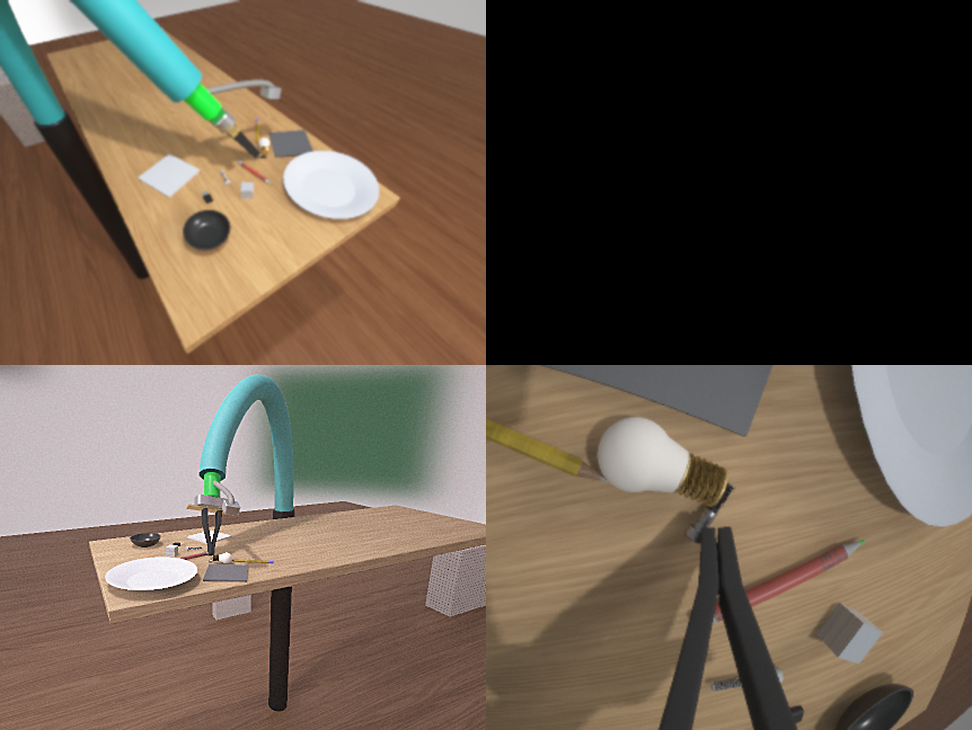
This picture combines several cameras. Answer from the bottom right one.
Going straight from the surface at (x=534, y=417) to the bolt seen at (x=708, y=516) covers 8.4 cm.
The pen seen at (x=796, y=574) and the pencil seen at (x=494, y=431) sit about 15.3 cm from each other.
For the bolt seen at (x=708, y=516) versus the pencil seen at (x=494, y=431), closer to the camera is the pencil.
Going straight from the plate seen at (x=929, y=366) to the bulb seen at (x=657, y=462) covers 17.8 cm.
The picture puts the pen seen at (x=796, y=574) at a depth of 16.3 cm.
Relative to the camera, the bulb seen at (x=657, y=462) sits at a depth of 10.3 cm.
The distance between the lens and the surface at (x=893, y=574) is 20.6 cm.
